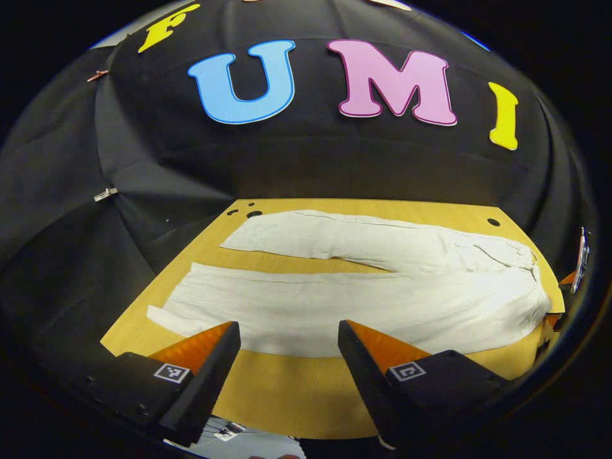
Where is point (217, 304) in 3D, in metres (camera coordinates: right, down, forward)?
(-0.167, 0.162, 0.337)

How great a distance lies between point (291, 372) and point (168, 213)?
77.9 centimetres

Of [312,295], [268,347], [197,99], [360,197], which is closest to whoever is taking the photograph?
[268,347]

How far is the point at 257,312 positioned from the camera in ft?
1.05

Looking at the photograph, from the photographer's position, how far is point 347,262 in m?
0.42

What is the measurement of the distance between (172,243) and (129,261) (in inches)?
8.76

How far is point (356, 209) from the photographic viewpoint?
0.63 metres

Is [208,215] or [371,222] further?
[208,215]

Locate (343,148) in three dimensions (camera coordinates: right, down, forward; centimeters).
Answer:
(11.2, -26.2, 53.8)

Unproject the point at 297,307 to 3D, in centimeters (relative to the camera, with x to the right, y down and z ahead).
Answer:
(-1.3, 15.1, 32.4)

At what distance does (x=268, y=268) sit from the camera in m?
0.43

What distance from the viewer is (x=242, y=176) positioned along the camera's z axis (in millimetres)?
666

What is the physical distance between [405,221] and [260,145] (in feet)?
1.64

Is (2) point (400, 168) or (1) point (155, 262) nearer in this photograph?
(2) point (400, 168)

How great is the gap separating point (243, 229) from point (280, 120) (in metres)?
0.37

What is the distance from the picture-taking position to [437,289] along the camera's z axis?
32.3cm

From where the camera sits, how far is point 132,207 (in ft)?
1.94

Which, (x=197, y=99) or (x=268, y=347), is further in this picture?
(x=197, y=99)

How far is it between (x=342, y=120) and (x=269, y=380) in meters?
0.65

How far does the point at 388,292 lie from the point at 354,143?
17.40 inches

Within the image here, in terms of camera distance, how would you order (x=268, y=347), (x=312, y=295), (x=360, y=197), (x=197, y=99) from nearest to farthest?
(x=268, y=347), (x=312, y=295), (x=197, y=99), (x=360, y=197)

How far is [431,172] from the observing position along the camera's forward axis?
53.7 cm

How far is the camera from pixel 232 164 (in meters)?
0.62
